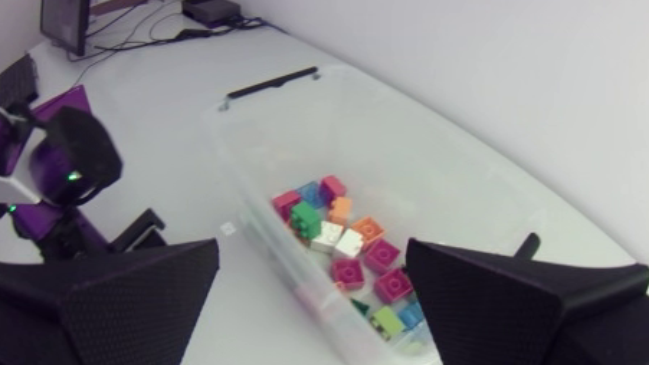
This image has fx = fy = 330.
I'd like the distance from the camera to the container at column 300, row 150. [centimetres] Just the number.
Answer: 39.6
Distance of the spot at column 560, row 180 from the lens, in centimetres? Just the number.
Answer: 48.9
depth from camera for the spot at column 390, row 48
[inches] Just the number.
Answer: 25.5
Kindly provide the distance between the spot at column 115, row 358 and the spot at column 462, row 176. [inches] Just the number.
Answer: 11.5
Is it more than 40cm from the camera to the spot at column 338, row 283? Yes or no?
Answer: No
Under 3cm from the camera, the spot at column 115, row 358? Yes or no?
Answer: No
